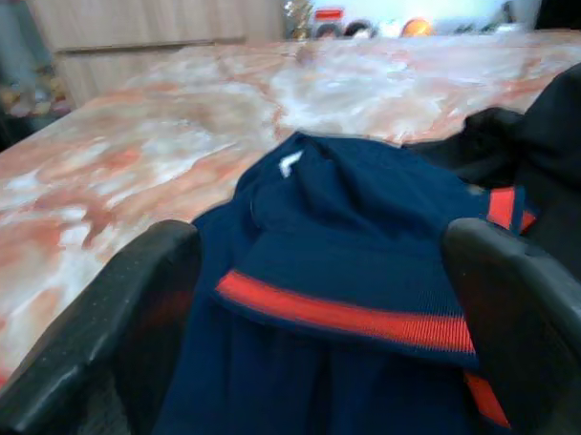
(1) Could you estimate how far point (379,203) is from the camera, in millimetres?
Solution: 192 millimetres
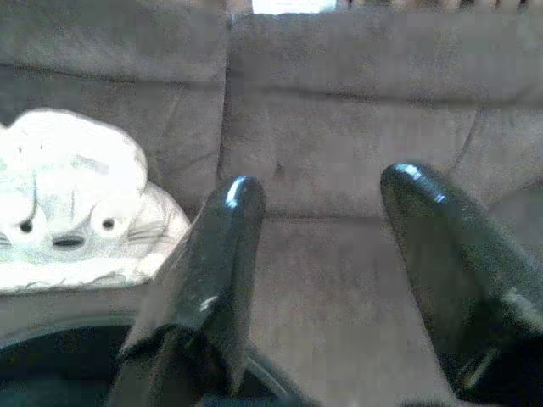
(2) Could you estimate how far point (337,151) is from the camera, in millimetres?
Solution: 803 millimetres
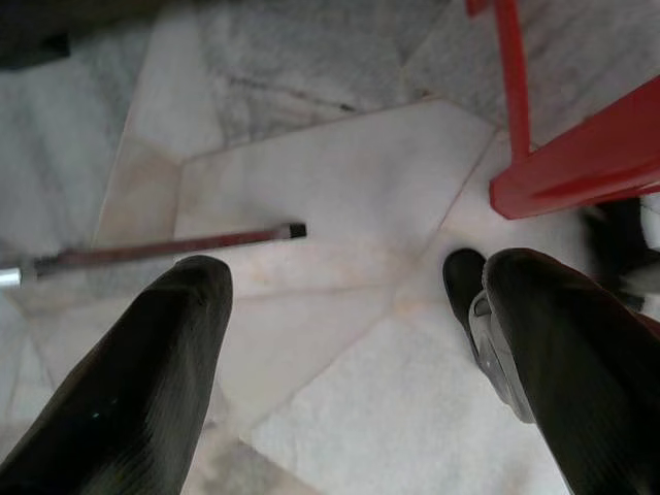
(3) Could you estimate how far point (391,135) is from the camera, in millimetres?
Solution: 600 millimetres
